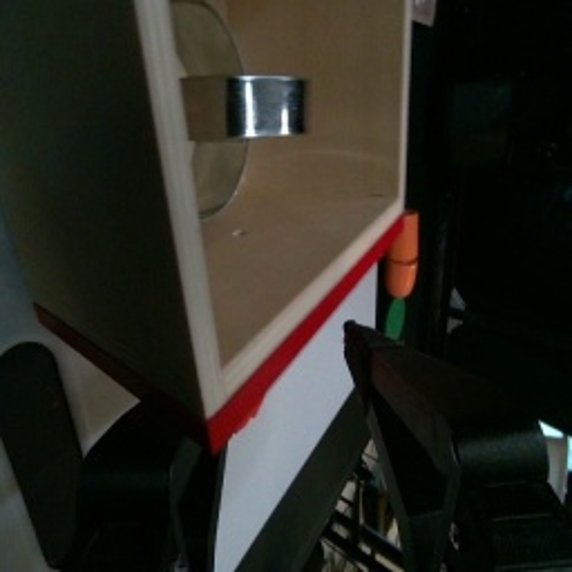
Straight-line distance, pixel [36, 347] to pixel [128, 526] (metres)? roughly 0.100 metres
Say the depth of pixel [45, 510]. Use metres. roughly 0.146 metres
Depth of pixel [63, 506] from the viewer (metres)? roughly 0.152 metres
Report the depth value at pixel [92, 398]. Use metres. roughly 0.157 metres
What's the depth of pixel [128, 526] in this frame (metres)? roughly 0.065 metres
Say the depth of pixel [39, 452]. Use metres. roughly 0.141 metres
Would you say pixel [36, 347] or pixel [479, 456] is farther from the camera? pixel [36, 347]
